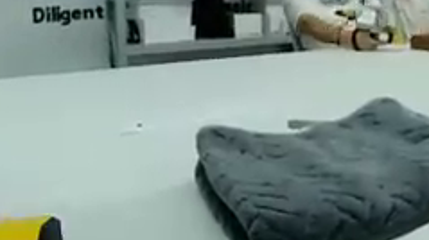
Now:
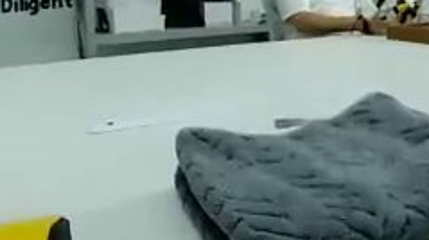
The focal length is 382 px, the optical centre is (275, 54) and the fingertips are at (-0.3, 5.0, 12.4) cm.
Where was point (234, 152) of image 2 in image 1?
[246, 147]
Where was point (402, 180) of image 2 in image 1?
[395, 172]
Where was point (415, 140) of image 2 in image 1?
[414, 140]
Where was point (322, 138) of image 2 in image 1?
[329, 138]
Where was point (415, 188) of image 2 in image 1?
[405, 180]
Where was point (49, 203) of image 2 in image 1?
[74, 194]
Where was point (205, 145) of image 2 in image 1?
[221, 140]
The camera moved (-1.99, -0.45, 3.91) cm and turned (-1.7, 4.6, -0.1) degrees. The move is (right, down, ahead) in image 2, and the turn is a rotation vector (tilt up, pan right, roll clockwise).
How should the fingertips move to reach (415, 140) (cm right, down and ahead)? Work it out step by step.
Match in image 1: (414, 140)
Lens distortion: noticeable, but triangulation still works here
Without the rotation = (414, 140) rotated by (1.7, -4.6, 0.1) degrees = (379, 126)
Shift in x = 379 − 415 = -36 px
Pixels from centre = 379 − 275 = 104 px
Depth = (focal length × move right − pixels from centre × move ahead) ÷ shift = (382 × (-1.99) − 104 × 3.91) ÷ (-36) = (-760.18 − 406.64) ÷ (-36) = -1166.82 ÷ (-36) = 32.4 cm
Right of the camera ≈ 12.7 cm
Down from the camera ≈ 7.9 cm
Offset = (right, down, depth) − fingertips = (12.7, 7.9, 32.4) − (-0.3, 5.0, 12.4) = (13.0, 2.9, 20.0) cm
Between the fingers? no
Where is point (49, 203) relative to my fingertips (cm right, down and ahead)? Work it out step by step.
Match in image 1: (74, 194)
Lens distortion: too large to triangulate
Estimated depth ≈ 25.7 cm
Right of the camera ≈ -18.7 cm
Down from the camera ≈ 12.3 cm
Offset = (right, down, depth) − fingertips = (-18.7, 12.3, 25.7) − (-0.3, 5.0, 12.4) = (-18.4, 7.3, 13.3) cm
Between the fingers? no
